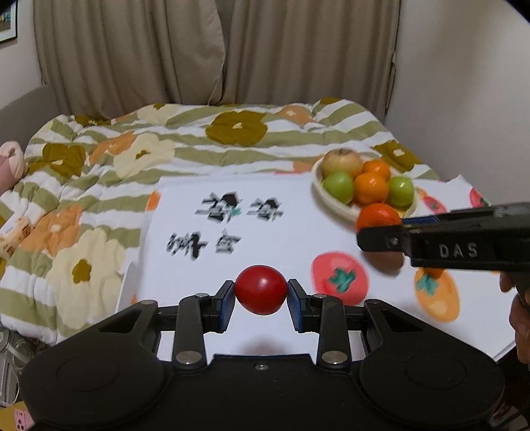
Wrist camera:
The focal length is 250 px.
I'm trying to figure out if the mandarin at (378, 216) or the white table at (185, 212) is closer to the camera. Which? mandarin
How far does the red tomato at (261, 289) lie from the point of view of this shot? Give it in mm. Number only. 133
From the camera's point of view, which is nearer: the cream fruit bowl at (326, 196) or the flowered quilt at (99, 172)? cream fruit bowl
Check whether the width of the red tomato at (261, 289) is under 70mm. Yes.
